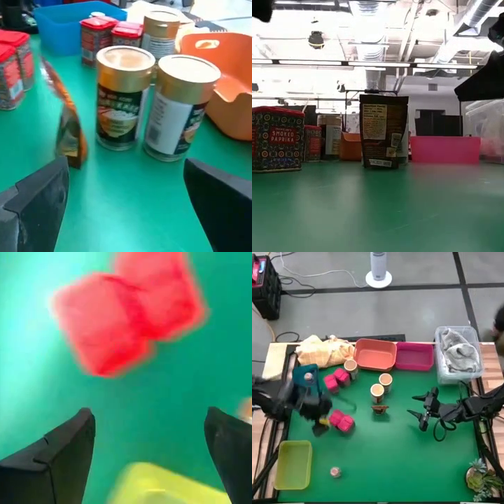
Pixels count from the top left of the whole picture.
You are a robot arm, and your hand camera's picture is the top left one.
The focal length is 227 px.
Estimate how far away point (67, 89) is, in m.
0.386
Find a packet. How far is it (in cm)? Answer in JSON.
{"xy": [66, 129], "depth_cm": 22.4}
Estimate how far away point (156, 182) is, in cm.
25.1
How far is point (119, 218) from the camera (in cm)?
21.7
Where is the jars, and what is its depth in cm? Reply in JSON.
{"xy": [124, 98], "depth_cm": 22.5}
